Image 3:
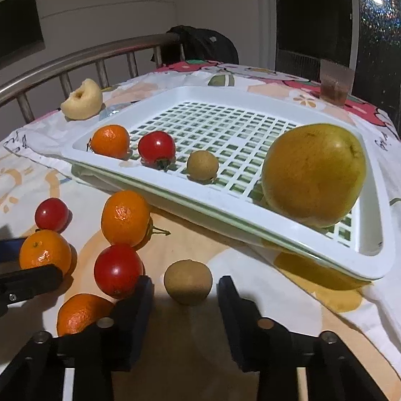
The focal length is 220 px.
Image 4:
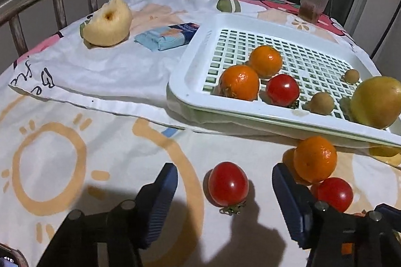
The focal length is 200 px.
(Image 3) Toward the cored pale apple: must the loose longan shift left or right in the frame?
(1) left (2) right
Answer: (1) left
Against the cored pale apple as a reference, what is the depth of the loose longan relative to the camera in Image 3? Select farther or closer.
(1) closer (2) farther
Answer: (1) closer
